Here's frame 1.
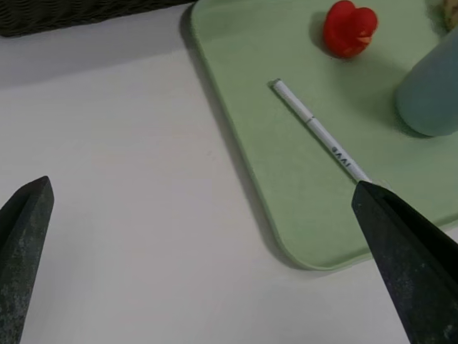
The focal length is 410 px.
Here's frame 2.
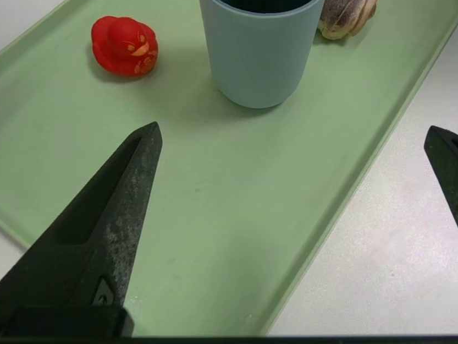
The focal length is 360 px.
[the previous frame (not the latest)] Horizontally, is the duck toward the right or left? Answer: right
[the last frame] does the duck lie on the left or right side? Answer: left
